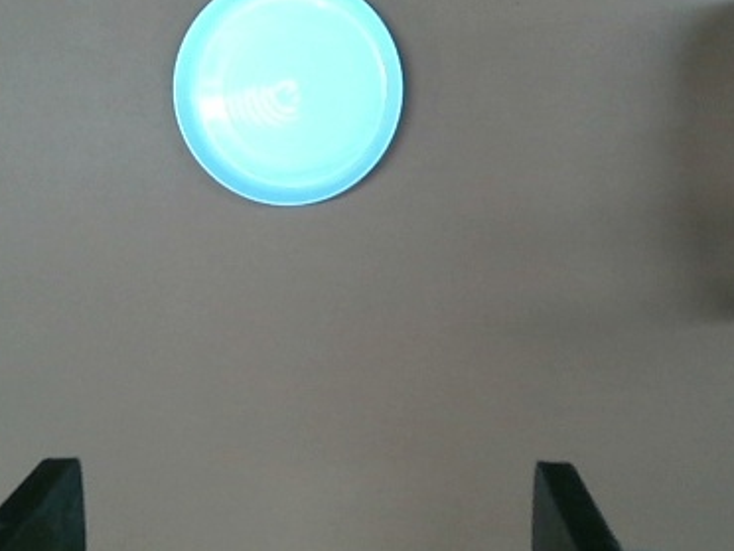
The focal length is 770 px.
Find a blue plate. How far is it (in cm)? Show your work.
Pixel: (285, 70)
Opposite edges: (174, 88), (401, 88)
Span in the image = 401 - 174 = 227 px
Real span ~ 18.4 cm
Depth = focal length * real span / span in the image = 770 * 18.4 / 227 = 62.4 cm
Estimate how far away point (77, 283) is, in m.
0.657
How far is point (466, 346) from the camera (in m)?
0.644
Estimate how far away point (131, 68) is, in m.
0.638
